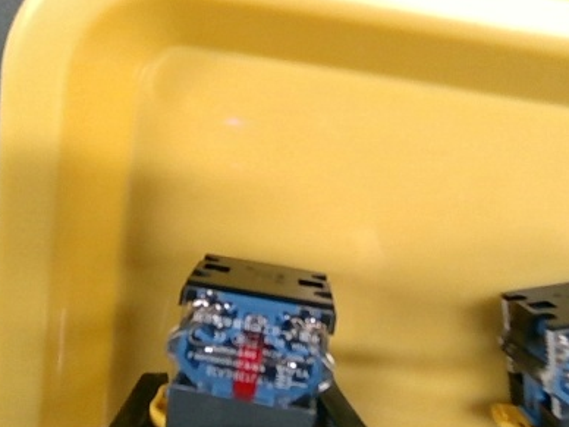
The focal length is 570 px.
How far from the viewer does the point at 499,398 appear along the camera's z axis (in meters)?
0.179

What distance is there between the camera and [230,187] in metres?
0.158

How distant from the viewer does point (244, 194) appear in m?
0.159

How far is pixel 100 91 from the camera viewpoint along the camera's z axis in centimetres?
13.1

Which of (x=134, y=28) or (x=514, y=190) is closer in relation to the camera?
(x=134, y=28)

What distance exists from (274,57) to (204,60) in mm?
19

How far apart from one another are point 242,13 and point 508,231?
9.8 centimetres

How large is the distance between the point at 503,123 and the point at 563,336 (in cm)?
5.9

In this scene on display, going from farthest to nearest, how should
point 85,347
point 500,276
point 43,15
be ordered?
point 500,276, point 85,347, point 43,15

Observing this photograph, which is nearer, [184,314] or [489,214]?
[184,314]

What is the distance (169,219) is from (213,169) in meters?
0.019

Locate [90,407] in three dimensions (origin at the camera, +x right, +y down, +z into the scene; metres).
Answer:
(-0.054, 0.054, 0.157)

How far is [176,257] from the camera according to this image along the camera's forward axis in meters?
0.161

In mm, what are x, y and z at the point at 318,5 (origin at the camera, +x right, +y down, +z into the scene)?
(7, -46, 125)

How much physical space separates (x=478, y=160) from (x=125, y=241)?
0.102 meters

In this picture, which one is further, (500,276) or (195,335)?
(500,276)

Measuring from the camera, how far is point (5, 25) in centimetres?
15.0

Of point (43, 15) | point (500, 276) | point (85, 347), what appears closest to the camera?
point (43, 15)

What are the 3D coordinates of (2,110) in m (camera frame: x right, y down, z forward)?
(-0.061, -0.022, 0.121)

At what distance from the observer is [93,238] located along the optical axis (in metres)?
0.144

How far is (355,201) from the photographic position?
162 mm

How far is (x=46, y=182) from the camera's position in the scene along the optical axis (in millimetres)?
125

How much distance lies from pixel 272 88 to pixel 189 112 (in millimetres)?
23
